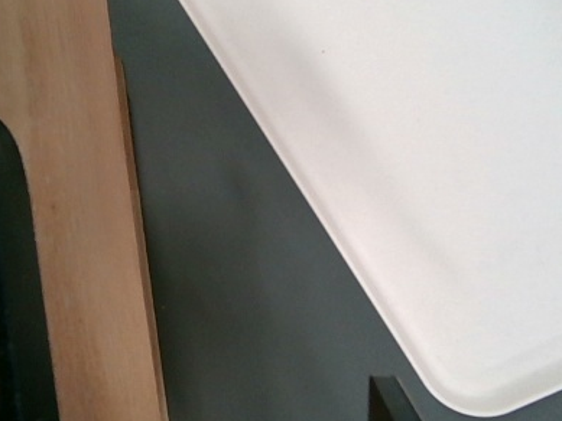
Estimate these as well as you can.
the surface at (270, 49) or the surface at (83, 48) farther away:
the surface at (270, 49)
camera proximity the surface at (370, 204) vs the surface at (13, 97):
the surface at (13, 97)
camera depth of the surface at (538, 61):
33.2 centimetres
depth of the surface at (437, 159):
35.3 centimetres
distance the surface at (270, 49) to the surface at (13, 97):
22.3 centimetres
